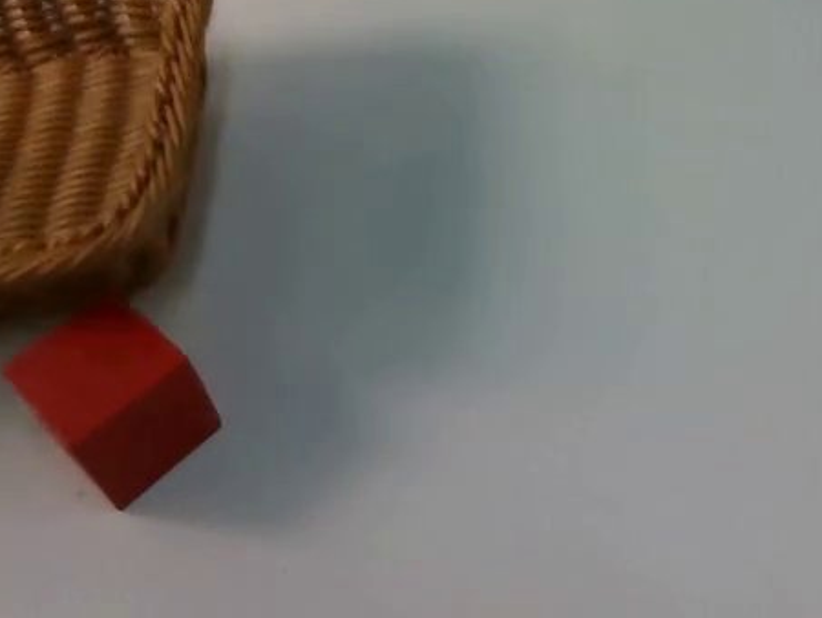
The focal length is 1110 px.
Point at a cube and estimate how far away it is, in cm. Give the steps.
Pixel: (106, 384)
Edge pixels: (60, 325), (175, 463)
Apparent size = sqrt((175 - 60)^2 + (463 - 325)^2) = 180 px
Real size ≈ 6.7 cm
Distance from the camera = focal length * real size / apparent size = 1110 * 6.7 / 180 = 41.3 cm
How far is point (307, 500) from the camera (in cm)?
42.0
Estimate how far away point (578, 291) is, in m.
0.476
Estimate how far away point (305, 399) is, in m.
0.449
